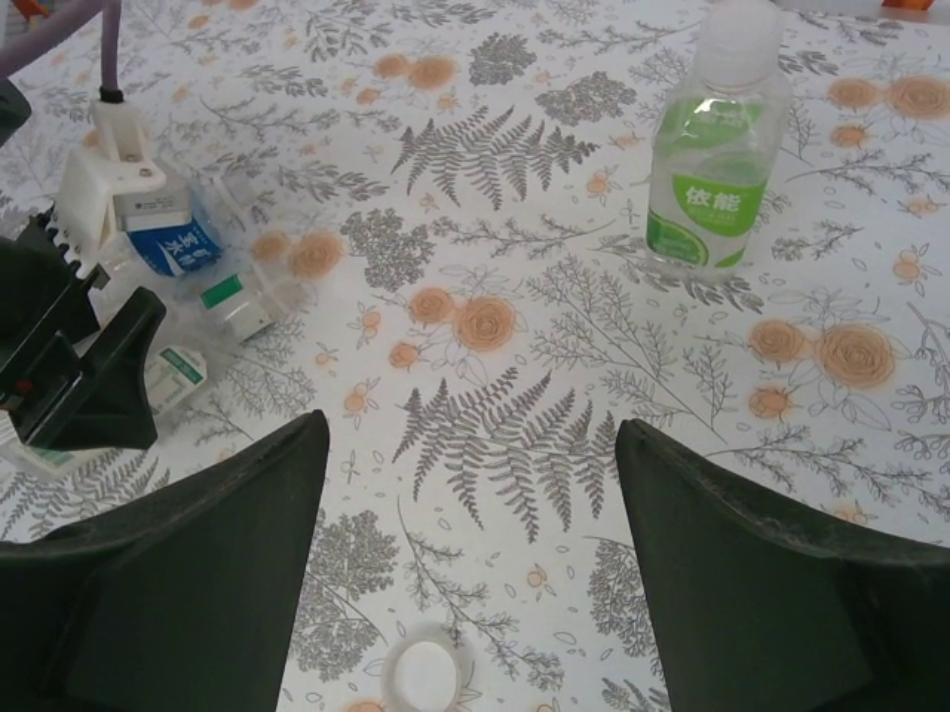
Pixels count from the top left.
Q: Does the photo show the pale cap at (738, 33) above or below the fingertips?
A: above
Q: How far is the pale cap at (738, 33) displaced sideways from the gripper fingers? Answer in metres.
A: right 0.11m
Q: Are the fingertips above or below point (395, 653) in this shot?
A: above
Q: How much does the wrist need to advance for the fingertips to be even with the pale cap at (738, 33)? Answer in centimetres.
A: about 17cm
